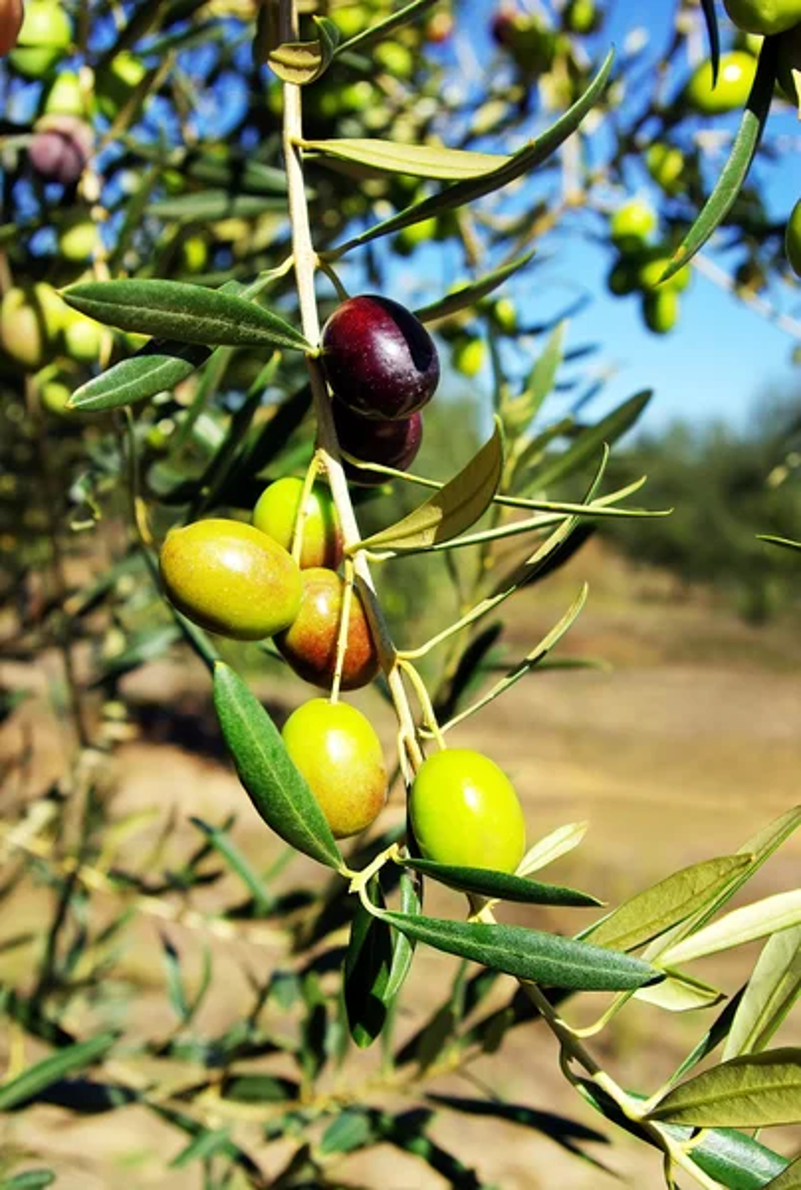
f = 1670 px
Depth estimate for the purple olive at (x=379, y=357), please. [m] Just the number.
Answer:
0.271
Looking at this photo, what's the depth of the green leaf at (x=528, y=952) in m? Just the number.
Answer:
0.242
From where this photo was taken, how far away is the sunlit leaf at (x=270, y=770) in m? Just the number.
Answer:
0.253
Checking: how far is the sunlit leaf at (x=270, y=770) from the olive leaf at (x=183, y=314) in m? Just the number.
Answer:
0.073
